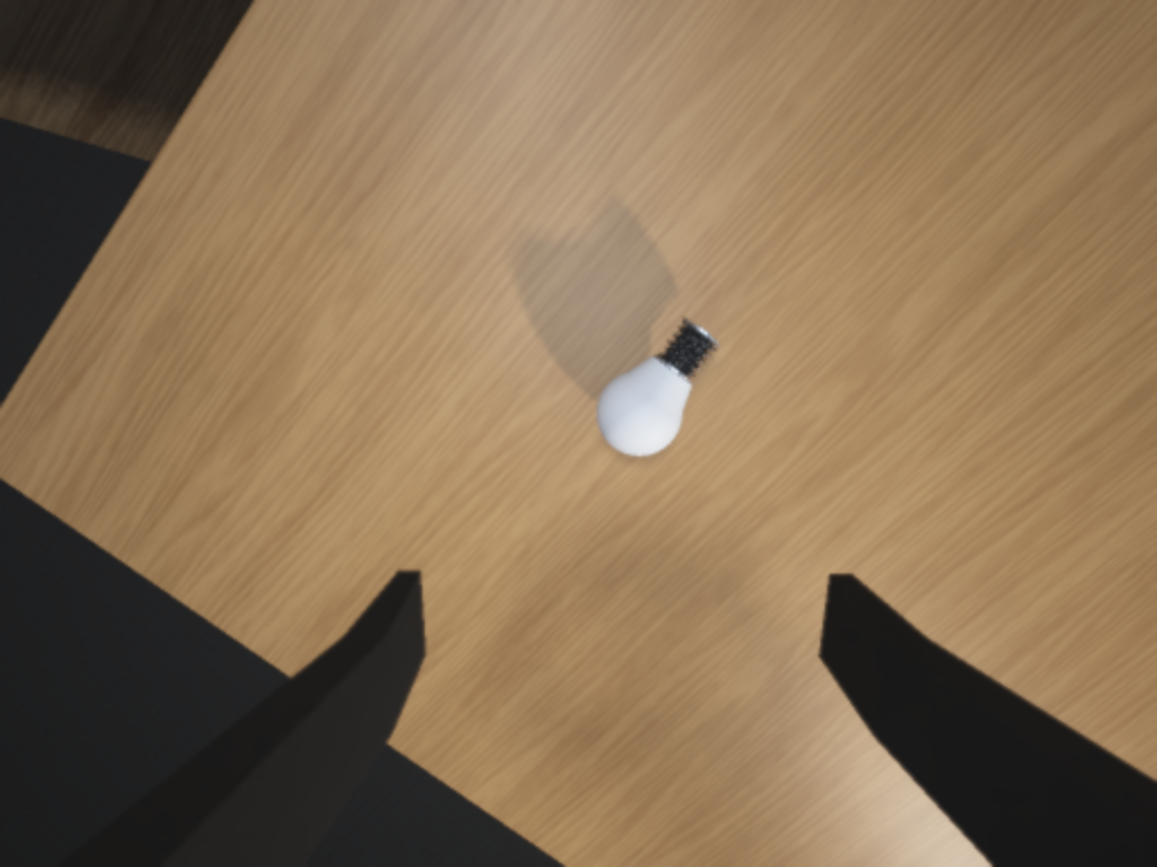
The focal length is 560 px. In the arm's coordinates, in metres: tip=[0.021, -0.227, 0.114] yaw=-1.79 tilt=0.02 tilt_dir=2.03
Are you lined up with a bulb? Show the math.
Bulb: at (654, 393)
Going straight down, the gripper lands at: (604, 453)
Offset right in the image ≈ 0.015 m
Offset up in the image ≈ 0.029 m
Image right, in the arm's axes = (cos(yaw), sin(yaw)) = (cos(-1.79), sin(-1.79)) = (-0.217, -0.976)
Image up, in the arm's axes = (-sin(yaw), cos(yaw)) = (0.976, -0.217)
Move = offset right · image right + offset up · image up = 0.015 · (-0.217, -0.976) + 0.029 · (0.976, -0.217) = (0.025, -0.021) m
Goal = tip + move = (0.021, -0.227) + (0.025, -0.021) = (0.046, -0.248) m
Distance to move = √(0.025² + (-0.021)²) = 0.033 m
Lined up (within 0.02 m)? 0.033 ≥ 0.02, so no
